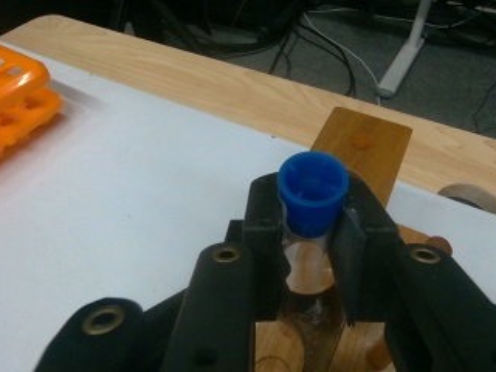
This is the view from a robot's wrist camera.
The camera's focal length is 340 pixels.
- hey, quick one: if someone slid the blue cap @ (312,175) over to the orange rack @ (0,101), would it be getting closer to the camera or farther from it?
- farther
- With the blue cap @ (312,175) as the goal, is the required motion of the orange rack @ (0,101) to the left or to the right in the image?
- right
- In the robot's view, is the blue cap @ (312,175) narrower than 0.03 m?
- yes
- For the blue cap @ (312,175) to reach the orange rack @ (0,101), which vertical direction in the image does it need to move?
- up
